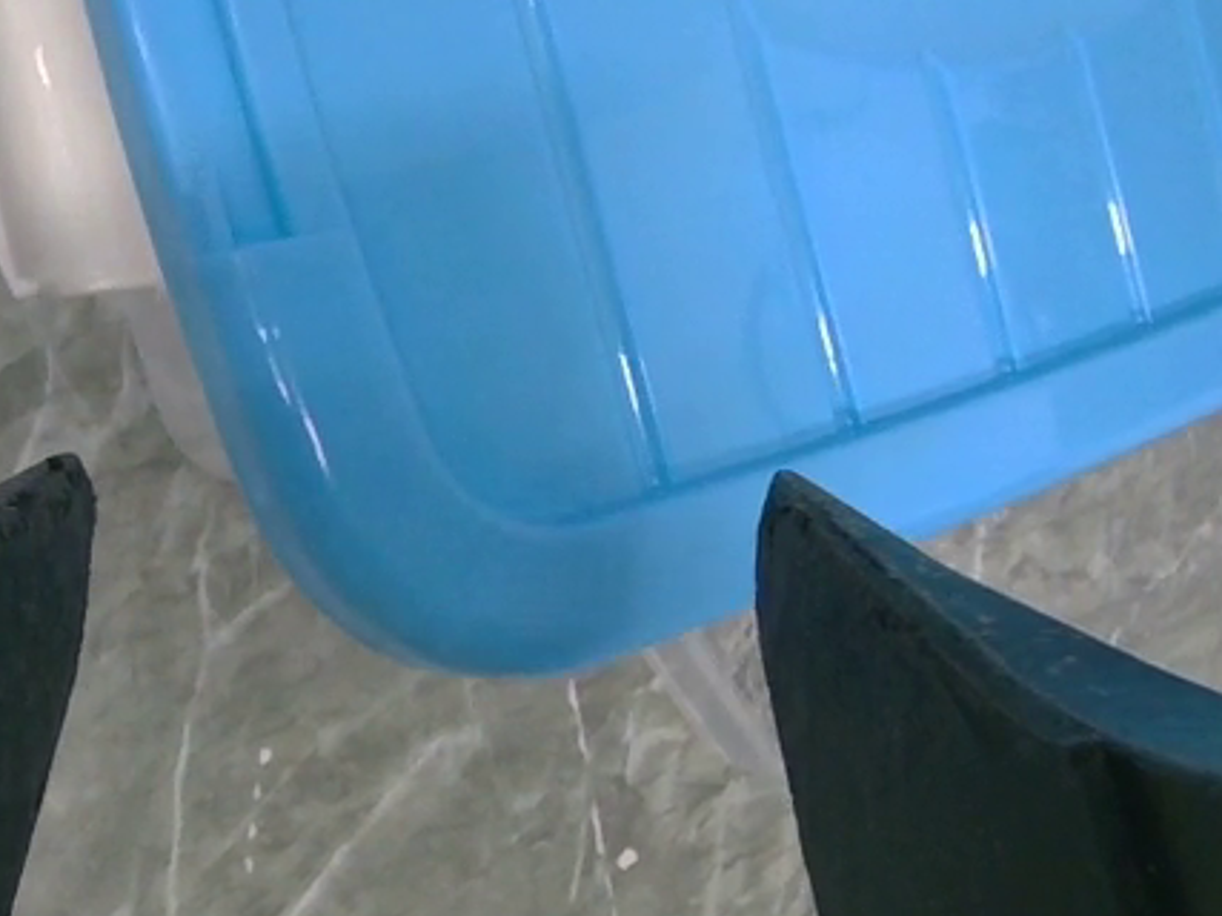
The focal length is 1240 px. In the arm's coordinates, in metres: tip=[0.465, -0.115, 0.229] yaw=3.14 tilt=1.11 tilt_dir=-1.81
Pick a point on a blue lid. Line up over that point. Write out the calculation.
Blue lid: at (633, 221)
Where the gripper would land: (348, 496)
Error right in the picture ≈ 0.049 m
Error up in the picture ≈ 0.046 m
Picture right, in the arm's axes = (cos(yaw), sin(yaw)) = (cos(3.14), sin(3.14)) = (-1.000, 0.002)
Picture up, in the arm's axes = (-sin(yaw), cos(yaw)) = (-0.002, -1.000)
Move = error right × picture right + error up × picture up = 0.049 × (-1.000, 0.002) + 0.046 × (-0.002, -1.000) = (-0.049, -0.046) m
Target = tip + move = (0.465, -0.115) + (-0.049, -0.046) = (0.416, -0.161) m
Distance to move = √((-0.049)² + (-0.046)²) = 0.067 m
Already lined up (within 0.02 m)? 0.067 ≥ 0.02, so no
